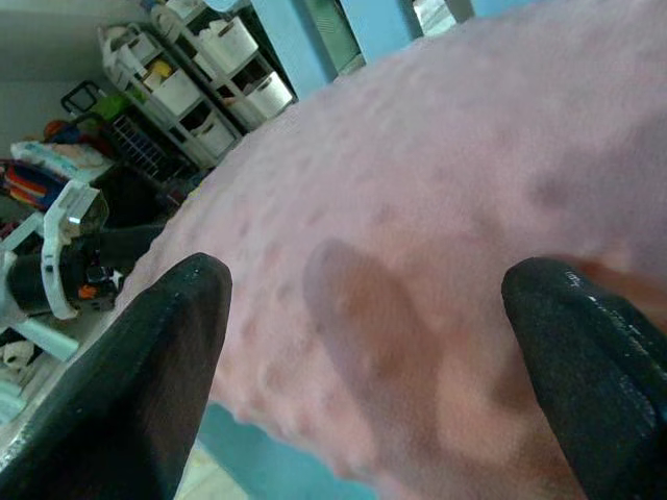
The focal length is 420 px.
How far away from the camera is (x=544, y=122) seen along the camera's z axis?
12.5 cm

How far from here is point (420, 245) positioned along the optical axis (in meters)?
0.125

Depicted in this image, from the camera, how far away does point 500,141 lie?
0.428ft

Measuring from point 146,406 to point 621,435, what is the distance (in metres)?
0.071

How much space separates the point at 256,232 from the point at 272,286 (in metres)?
0.040

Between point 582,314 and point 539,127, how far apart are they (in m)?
0.073

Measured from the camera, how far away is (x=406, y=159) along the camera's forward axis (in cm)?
15.4

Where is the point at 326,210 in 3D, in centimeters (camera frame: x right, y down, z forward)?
(-0.3, -1.5, 16.5)

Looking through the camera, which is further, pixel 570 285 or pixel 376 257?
pixel 376 257

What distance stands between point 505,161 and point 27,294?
1.171 ft

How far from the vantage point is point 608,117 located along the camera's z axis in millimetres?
113

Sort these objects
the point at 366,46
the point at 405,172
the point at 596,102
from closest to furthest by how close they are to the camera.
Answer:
1. the point at 596,102
2. the point at 405,172
3. the point at 366,46

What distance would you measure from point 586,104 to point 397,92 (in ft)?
0.368

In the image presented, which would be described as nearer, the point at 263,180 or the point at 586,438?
the point at 586,438

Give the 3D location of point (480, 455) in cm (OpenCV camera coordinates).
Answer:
(3.2, 4.6, 9.3)

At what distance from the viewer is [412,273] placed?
0.122 metres

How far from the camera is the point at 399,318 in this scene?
0.117 m

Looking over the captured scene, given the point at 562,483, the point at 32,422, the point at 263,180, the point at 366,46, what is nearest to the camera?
the point at 32,422

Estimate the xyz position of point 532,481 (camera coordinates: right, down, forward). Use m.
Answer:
(0.039, 0.046, 0.084)

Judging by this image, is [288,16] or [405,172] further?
[288,16]

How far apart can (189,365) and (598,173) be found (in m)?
0.105

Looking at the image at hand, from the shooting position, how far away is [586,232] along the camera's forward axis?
3.98 inches

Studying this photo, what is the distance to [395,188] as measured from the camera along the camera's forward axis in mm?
146
